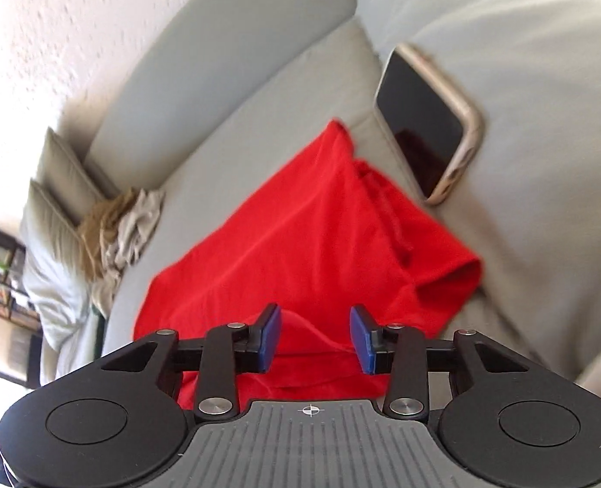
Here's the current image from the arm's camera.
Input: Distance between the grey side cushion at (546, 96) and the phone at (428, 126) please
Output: 4.1 inches or so.
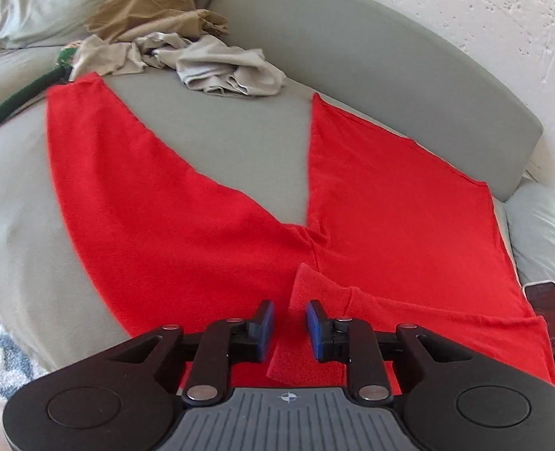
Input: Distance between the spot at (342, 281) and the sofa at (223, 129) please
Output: 8.9 inches or so.
